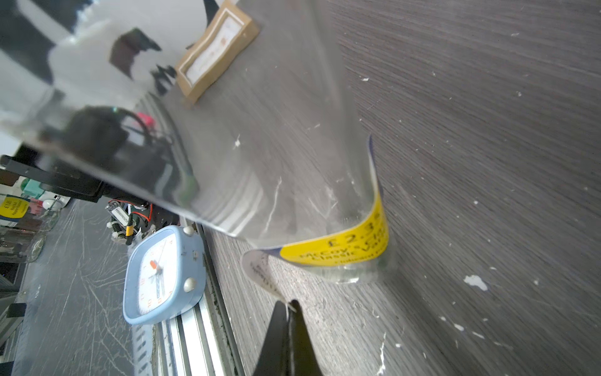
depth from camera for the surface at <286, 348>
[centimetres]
6.6 centimetres.
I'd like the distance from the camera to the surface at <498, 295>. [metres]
0.126 metres.
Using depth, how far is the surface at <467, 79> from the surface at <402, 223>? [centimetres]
12.6 centimetres.
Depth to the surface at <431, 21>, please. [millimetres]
207 millimetres.
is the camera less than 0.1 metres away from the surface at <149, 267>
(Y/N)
N.
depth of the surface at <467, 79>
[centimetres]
17.4 centimetres.
